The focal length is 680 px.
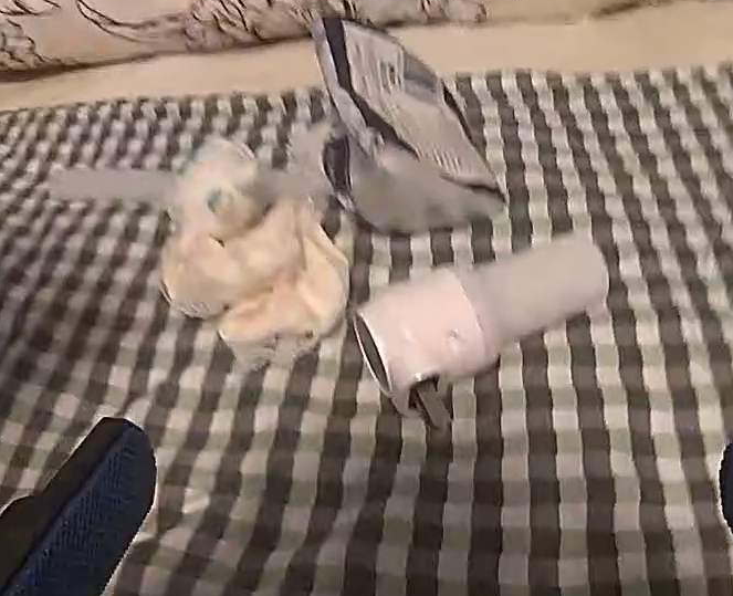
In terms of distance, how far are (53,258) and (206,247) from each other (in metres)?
0.113

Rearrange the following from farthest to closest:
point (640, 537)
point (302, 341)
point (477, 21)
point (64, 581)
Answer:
point (477, 21) → point (302, 341) → point (640, 537) → point (64, 581)

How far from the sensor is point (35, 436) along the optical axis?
261 mm

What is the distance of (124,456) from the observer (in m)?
0.103

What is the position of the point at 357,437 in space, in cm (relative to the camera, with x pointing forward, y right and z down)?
(25.0, -0.4, 5.2)

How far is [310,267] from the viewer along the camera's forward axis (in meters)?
0.284

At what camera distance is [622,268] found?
0.292 meters

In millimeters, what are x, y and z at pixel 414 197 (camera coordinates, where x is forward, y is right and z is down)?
(286, 20, -42)

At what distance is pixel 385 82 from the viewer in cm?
32.9

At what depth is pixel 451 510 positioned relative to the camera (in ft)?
0.723

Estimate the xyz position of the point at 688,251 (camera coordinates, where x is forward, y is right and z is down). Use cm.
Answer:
(29.2, 14.9, -2.0)

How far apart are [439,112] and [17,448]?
0.262m

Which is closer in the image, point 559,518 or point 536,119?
point 559,518

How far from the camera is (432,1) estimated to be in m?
0.482

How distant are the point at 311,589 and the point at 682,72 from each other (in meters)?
0.364

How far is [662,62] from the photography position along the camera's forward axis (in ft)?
1.413

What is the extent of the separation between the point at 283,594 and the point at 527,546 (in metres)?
0.079

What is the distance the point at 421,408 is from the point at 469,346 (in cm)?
3.1

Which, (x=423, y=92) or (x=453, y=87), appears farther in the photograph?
(x=453, y=87)

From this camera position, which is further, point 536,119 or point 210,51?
point 210,51

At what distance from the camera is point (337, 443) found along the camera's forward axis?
0.250 metres

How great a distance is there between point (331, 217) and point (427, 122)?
0.067m

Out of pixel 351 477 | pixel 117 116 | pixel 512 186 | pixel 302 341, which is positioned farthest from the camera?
pixel 117 116
